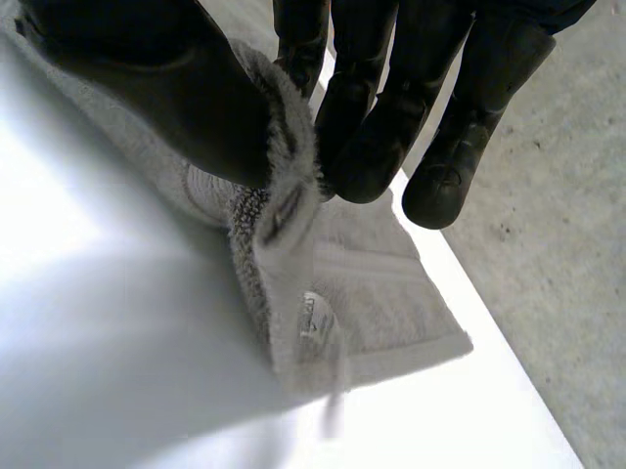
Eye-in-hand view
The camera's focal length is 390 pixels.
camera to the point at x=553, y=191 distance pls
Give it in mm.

Roughly 483 millimetres.

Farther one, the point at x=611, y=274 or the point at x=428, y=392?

The point at x=611, y=274 is farther.

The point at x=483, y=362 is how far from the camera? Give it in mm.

About 424 millimetres.

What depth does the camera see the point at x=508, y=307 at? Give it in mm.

Depth: 509 millimetres.

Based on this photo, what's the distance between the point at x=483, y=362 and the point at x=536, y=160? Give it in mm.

Approximately 269 millimetres.

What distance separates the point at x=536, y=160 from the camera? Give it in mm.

Estimated at 497 millimetres.

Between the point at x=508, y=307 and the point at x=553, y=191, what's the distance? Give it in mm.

~159 millimetres

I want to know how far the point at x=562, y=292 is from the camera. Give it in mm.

Maybe 471 millimetres.

